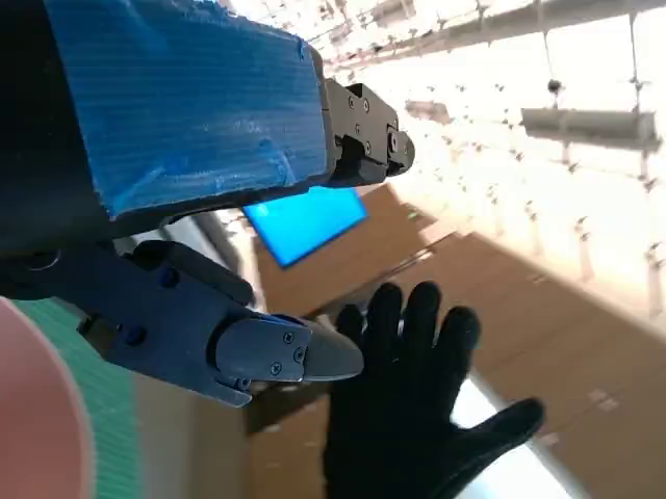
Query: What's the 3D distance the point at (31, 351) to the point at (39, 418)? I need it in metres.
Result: 0.044 metres.
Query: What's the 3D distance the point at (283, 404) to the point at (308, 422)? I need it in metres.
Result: 0.295 metres.
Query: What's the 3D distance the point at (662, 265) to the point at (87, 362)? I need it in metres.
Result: 3.448 metres.
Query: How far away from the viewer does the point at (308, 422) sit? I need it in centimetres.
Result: 253.7 centimetres.
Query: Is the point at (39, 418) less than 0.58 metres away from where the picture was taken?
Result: Yes.
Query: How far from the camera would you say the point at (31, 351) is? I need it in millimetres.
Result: 272 millimetres.
